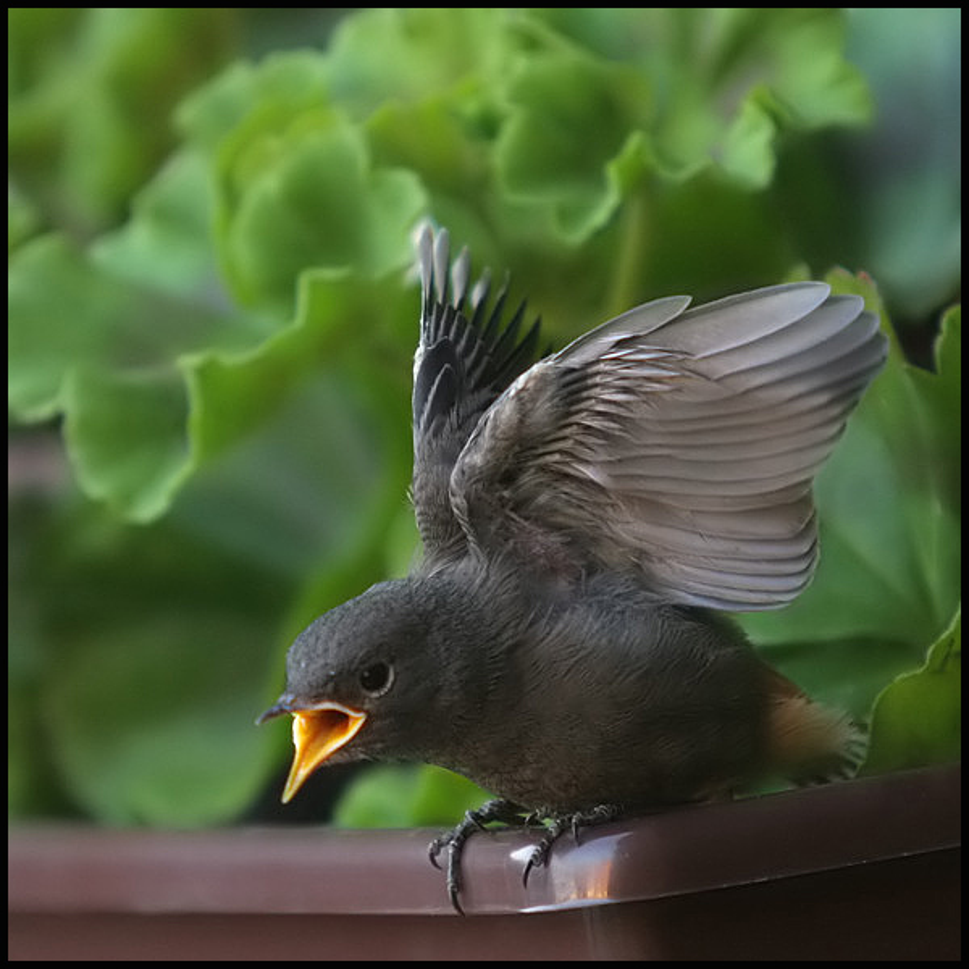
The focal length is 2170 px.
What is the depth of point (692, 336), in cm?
33.1
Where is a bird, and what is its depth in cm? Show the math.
Position in the image: (593, 556)
Edges: (433, 861), (777, 285)
Apparent span = √((777 − 433)² + (861 − 285)²) = 671 px
Actual span ≈ 10.8 cm
Distance = focal length × actual span ÷ apparent span = 2170 × 10.8 ÷ 671 = 34.9 cm
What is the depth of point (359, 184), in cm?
48.1
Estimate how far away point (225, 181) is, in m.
0.515
